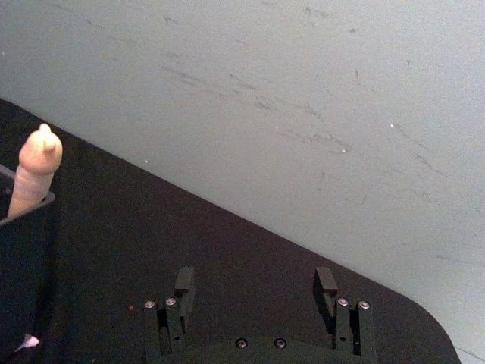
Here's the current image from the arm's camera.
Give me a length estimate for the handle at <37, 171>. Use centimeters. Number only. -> 4.6
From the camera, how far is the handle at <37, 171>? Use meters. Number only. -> 0.143
